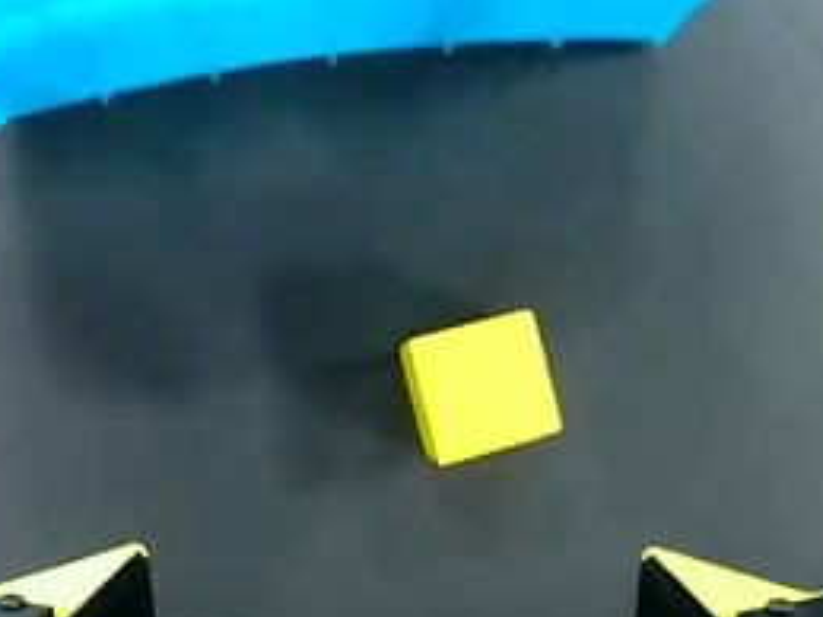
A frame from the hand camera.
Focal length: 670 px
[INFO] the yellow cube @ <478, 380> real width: 32 mm
